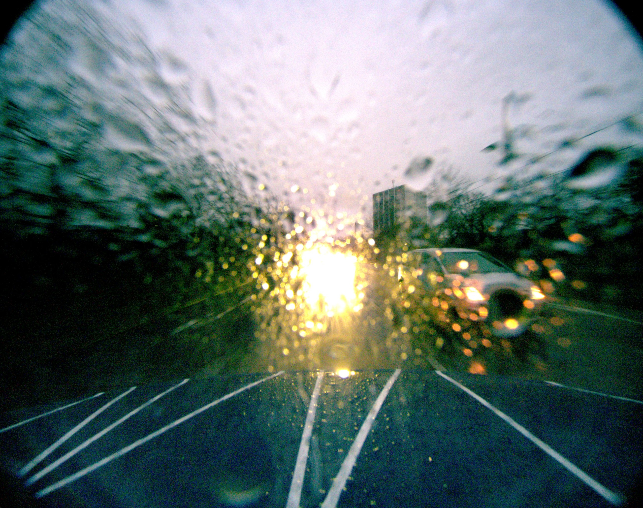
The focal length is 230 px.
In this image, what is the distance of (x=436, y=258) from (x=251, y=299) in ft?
21.9

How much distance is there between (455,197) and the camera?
15.2 metres

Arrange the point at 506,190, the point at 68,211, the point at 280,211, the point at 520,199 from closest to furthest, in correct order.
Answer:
the point at 506,190
the point at 68,211
the point at 280,211
the point at 520,199

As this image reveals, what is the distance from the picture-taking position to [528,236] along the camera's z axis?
4208 cm

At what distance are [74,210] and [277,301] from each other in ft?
38.4

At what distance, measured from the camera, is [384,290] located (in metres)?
9.80

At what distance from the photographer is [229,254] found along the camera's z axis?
23793mm

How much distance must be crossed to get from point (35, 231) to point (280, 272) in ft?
48.2

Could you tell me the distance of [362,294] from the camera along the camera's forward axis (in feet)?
30.6

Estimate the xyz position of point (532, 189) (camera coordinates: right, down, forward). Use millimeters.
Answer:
(28314, -8967, 30437)

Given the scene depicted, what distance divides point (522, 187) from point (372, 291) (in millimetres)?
35384

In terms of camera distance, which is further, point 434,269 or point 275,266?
point 275,266

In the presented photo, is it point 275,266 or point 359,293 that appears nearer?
point 359,293

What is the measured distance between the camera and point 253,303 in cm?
801

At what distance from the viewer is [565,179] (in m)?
28.1

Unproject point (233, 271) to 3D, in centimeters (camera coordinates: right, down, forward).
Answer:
(-727, 123, 1832)

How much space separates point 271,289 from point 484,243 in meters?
52.5

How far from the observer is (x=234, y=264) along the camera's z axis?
21293 mm

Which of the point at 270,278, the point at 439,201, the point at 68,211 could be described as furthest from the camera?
the point at 270,278

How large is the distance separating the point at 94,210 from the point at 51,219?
1574 mm

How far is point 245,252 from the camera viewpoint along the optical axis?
2776 cm

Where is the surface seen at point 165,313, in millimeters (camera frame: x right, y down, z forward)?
(-4565, 1659, 6574)

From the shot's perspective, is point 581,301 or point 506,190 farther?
point 506,190
